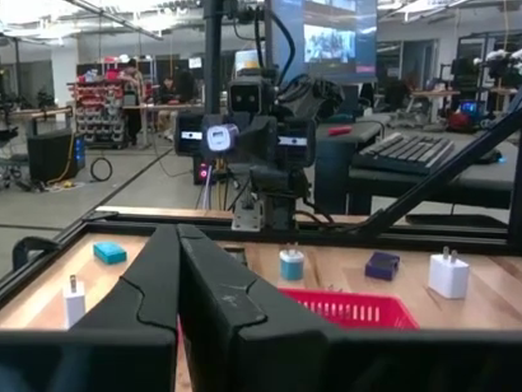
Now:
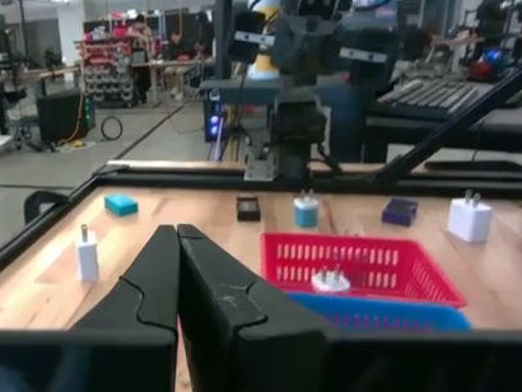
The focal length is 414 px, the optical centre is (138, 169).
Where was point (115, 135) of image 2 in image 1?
[104, 176]
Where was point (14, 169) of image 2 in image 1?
[2, 209]
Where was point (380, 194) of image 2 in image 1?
[363, 247]
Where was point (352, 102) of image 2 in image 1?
[335, 154]
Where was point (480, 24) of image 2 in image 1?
[455, 78]
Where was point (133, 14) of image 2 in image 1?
[125, 58]
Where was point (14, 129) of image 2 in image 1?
[4, 167]
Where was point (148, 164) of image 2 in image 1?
[137, 211]
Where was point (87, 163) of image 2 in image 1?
[76, 204]
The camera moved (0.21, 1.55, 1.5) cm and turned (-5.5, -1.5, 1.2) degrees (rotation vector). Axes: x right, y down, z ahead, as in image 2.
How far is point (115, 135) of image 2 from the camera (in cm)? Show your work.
In image 1: (104, 176)
Lens distortion: small
Without the rotation = (104, 176) rotated by (5.5, 1.5, -1.2) degrees = (115, 137)
Parallax in y = 137 − 135 = 2 px, too small to triangulate
Depth ≈ 447.3 cm
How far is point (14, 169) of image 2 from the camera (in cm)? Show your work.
In image 1: (2, 209)
Lens distortion: small
Without the rotation = (2, 209) rotated by (5.5, 1.5, -1.2) degrees = (15, 172)
Parallax in y = 172 − 169 = 3 px, too small to triangulate
Depth ≈ 371.4 cm
